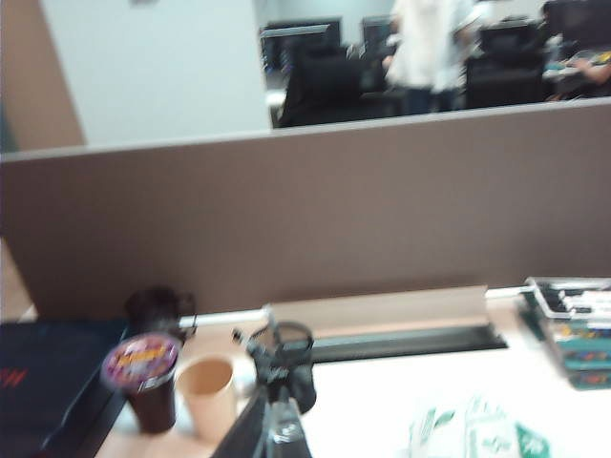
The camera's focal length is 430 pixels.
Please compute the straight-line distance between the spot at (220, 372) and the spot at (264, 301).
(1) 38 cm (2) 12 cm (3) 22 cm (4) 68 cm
3

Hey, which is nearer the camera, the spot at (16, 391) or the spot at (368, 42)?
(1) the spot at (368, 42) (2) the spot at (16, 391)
2

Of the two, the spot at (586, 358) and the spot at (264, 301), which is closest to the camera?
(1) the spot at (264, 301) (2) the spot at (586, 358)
2

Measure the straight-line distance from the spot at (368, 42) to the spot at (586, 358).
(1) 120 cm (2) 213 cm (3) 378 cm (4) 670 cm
3

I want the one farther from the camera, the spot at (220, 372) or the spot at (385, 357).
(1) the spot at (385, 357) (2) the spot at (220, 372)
1

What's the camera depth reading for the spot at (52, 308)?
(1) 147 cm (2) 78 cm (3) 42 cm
2

